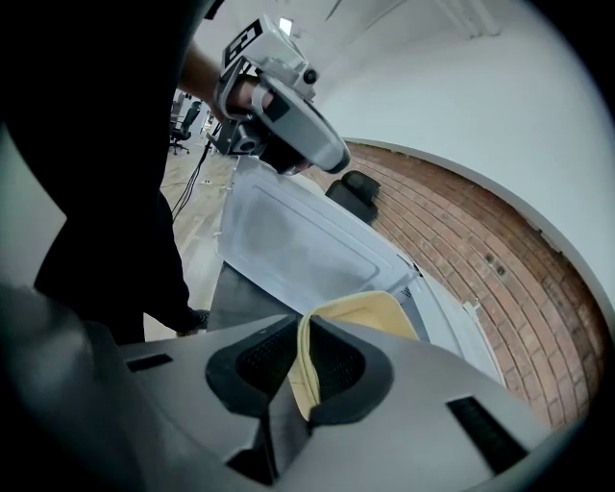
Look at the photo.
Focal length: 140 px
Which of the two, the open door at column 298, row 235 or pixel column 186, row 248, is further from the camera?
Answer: pixel column 186, row 248
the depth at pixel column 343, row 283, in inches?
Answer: 10.2 in
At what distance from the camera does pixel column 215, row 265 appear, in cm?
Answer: 103.1 cm
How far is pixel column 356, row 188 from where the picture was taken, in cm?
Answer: 99.8 cm
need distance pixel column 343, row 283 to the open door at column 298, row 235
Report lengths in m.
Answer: 0.121 m
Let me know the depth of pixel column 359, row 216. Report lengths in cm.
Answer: 97.7 cm
